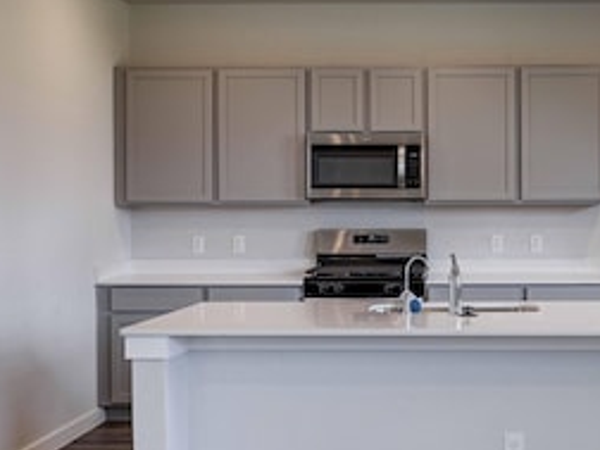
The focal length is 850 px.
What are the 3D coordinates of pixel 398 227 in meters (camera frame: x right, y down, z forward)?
(0.66, 0.02, 5.59)

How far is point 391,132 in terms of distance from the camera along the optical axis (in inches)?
207

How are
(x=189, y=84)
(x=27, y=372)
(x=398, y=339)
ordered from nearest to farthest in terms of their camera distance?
(x=398, y=339) < (x=27, y=372) < (x=189, y=84)

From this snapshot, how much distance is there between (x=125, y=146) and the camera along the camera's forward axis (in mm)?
5590

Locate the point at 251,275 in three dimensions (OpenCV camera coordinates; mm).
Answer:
(-297, 323, 5634)

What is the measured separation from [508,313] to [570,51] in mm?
2816

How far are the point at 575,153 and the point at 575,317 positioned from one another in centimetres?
231

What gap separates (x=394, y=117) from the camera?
208 inches

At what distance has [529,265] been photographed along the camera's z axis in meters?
5.44

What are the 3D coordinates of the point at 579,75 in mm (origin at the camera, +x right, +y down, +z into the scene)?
(1742, -938, 5081)

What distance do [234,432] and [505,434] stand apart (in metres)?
1.01

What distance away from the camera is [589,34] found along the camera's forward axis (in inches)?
212

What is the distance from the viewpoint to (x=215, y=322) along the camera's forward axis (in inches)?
123

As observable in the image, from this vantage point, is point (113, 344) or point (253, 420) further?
point (113, 344)

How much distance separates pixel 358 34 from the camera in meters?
5.64

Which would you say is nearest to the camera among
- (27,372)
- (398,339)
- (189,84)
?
(398,339)

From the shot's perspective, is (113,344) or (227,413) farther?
(113,344)

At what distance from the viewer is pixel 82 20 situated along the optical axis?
17.1 feet

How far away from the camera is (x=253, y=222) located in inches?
227

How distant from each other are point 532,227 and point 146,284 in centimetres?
246

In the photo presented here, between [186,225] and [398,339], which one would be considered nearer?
[398,339]

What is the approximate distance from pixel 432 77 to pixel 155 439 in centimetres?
304

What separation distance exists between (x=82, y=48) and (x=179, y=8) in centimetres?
90
